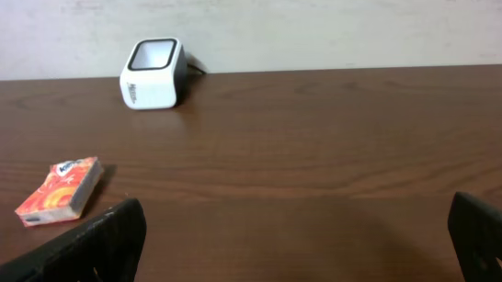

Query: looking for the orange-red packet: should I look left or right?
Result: Left
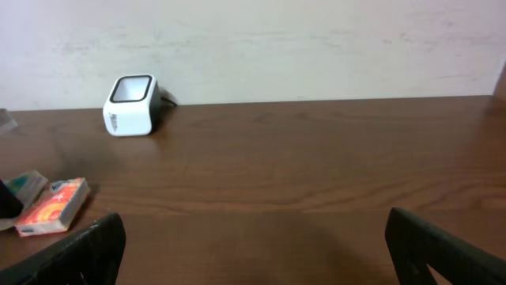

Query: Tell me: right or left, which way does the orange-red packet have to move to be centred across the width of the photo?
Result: Right
